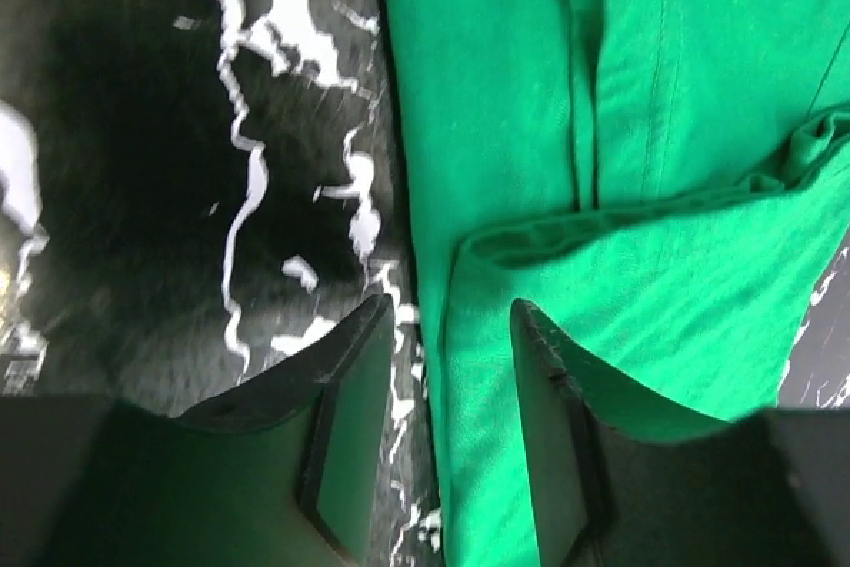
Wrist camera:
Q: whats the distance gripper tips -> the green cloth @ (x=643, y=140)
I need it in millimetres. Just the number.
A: 77
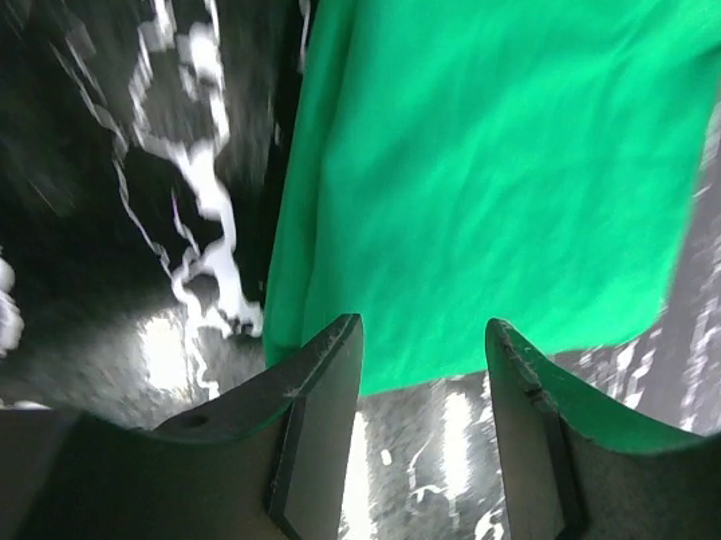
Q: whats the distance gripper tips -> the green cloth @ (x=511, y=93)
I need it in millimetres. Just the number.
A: 94
